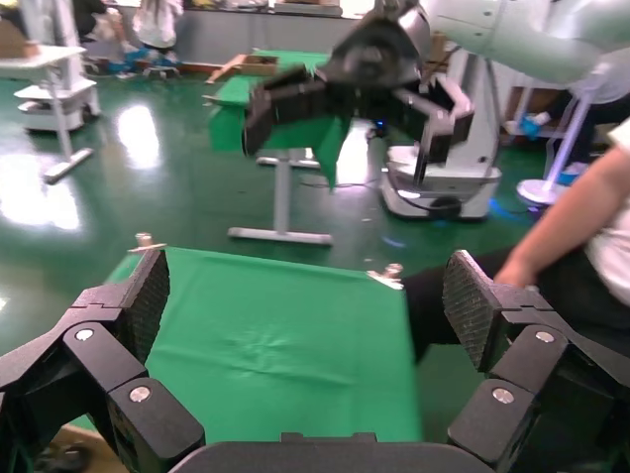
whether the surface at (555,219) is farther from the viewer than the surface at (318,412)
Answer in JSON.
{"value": true}
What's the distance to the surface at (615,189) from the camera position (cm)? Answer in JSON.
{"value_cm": 66.4}
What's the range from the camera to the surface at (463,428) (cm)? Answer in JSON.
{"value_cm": 8.1}
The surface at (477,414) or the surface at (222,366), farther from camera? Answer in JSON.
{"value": "surface at (222,366)"}
